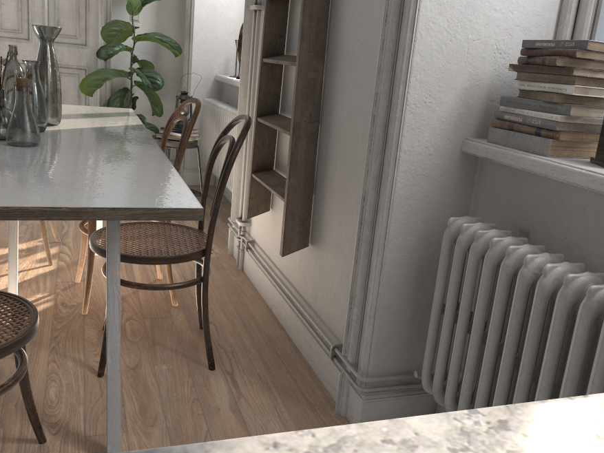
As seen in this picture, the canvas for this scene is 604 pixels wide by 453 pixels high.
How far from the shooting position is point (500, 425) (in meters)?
0.33

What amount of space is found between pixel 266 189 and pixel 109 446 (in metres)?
1.43

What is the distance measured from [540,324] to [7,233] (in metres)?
3.15

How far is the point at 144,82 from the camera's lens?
15.2 ft

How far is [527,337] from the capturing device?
136cm

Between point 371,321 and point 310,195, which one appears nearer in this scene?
point 371,321

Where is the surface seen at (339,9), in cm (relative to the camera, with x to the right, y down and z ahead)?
(13, -76, 212)

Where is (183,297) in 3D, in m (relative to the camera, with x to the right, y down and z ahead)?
(-0.56, 0.33, 2.88)

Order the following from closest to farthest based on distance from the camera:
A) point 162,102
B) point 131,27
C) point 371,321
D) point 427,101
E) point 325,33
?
point 427,101, point 371,321, point 325,33, point 131,27, point 162,102

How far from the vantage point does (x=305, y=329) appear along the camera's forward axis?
7.87ft

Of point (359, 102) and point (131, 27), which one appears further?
point (131, 27)

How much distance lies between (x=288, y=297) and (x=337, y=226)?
1.81ft

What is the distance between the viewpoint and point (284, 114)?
271 centimetres

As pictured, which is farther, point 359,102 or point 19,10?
point 19,10

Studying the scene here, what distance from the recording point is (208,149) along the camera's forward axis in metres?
4.79

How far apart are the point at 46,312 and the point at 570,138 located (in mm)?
2127

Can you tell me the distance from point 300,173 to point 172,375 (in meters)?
0.87

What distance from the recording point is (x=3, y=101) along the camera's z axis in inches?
78.7

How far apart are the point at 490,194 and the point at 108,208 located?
107 centimetres

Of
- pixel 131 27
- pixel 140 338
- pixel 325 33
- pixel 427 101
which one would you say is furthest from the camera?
pixel 131 27

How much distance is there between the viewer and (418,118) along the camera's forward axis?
5.64 feet

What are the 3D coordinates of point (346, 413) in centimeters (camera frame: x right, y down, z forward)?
(15, 62, 203)

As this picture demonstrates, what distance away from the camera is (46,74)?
7.80 feet
